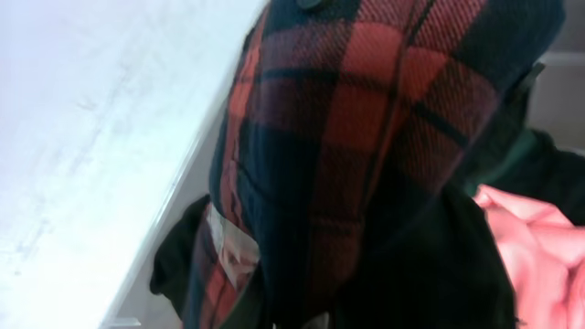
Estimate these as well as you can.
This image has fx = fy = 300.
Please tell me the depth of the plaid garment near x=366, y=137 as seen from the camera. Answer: 6.7 centimetres
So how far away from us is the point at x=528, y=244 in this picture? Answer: 15.8 centimetres
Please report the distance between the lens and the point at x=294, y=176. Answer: 6.9 centimetres
